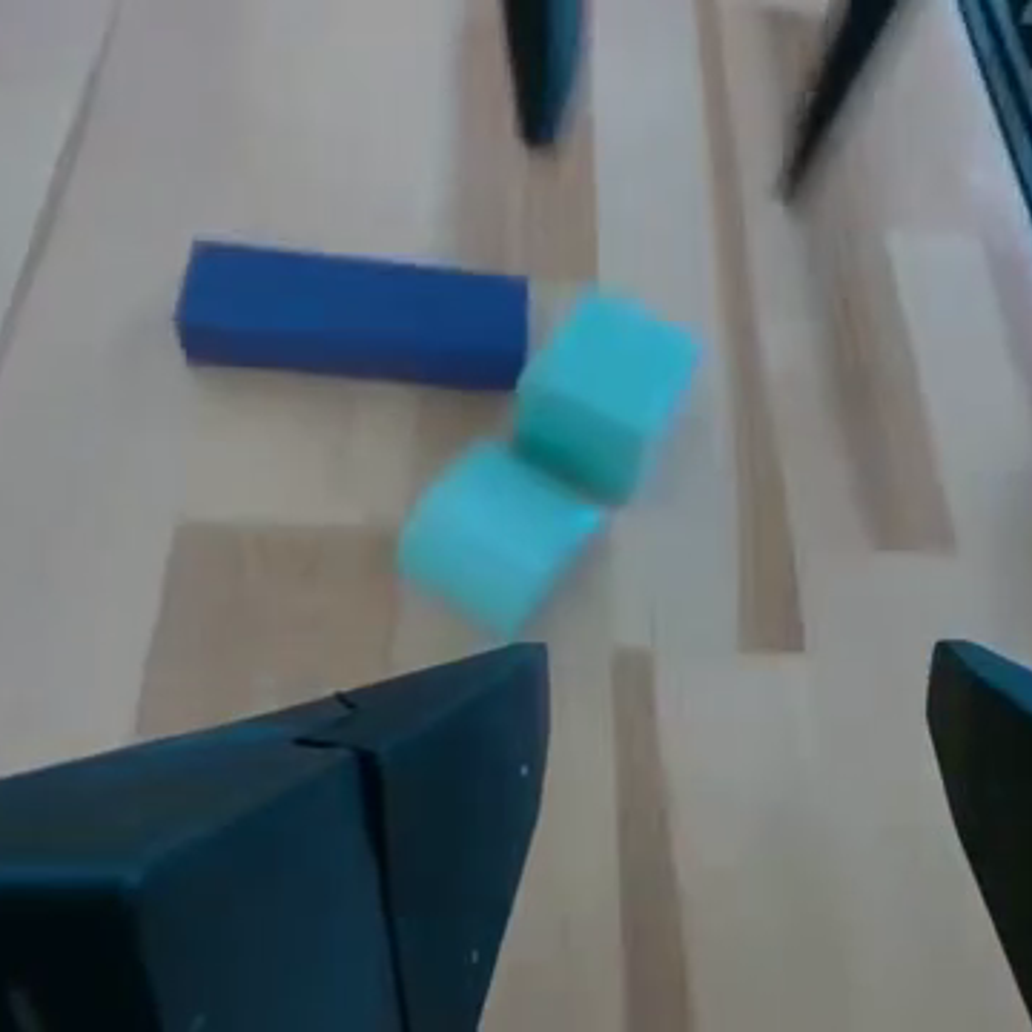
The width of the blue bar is 0.029 m.
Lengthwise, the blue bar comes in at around 0.077 m.
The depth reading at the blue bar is 0.215 m.
